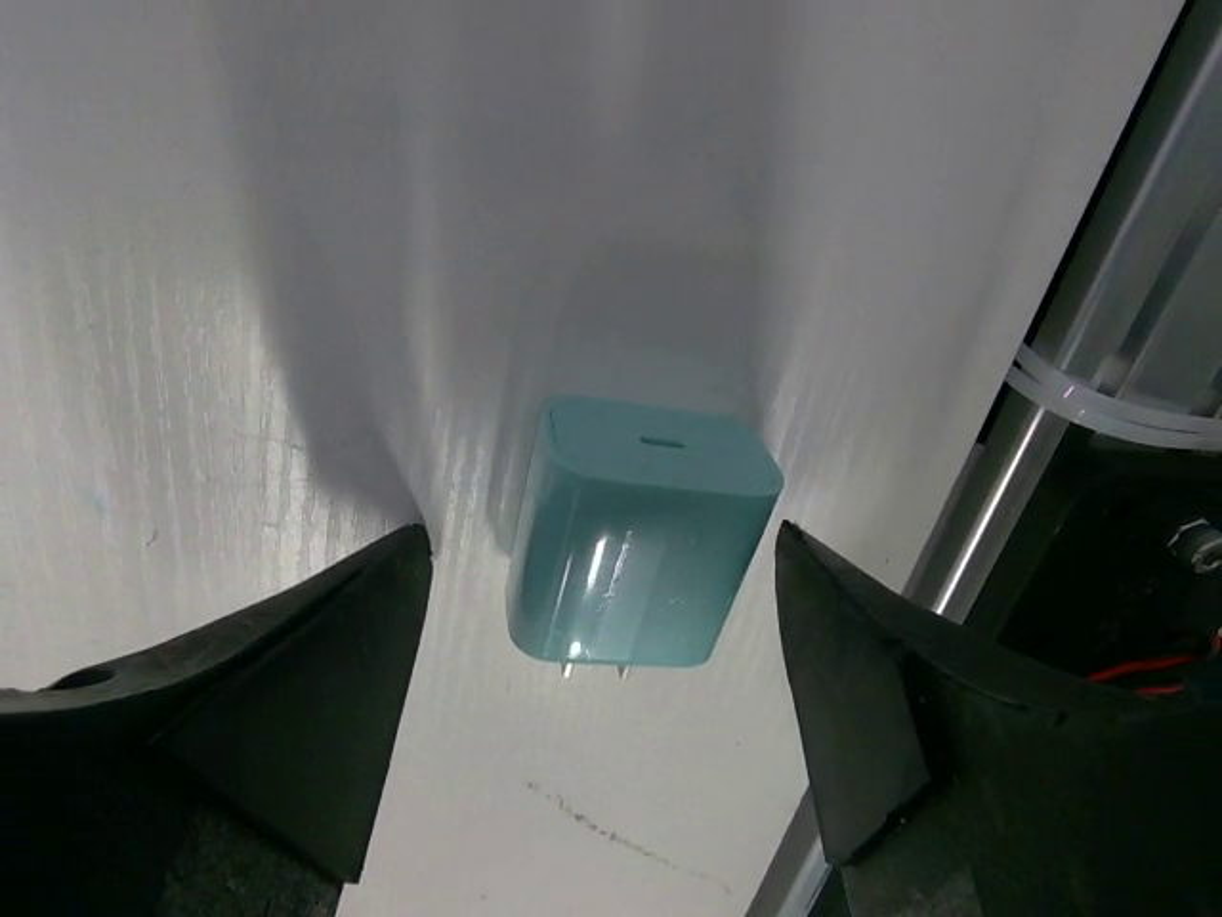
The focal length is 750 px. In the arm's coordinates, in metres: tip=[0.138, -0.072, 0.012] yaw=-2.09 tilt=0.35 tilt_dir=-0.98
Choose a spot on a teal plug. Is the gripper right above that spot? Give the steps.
Teal plug: pixel (646, 505)
Spot straight below the gripper: (598, 547)
Offset right in the image: about 0.006 m
Offset up in the image: about 0.023 m
Image right, in the arm's axes = (cos(yaw), sin(yaw)) = (cos(-2.09), sin(-2.09)) = (-0.496, -0.868)
Image up, in the arm's axes = (-sin(yaw), cos(yaw)) = (0.868, -0.496)
Move = offset right * image right + offset up * image up = 0.006 * (-0.496, -0.868) + 0.023 * (0.868, -0.496) = (0.017, -0.017) m
New position = tip + move = (0.138, -0.072) + (0.017, -0.017) = (0.155, -0.089) m
Distance to move = sqrt(0.017^2 + (-0.017)^2) = 0.024 m
Lined up (within 0.02 m)? 0.024 >= 0.02, so no
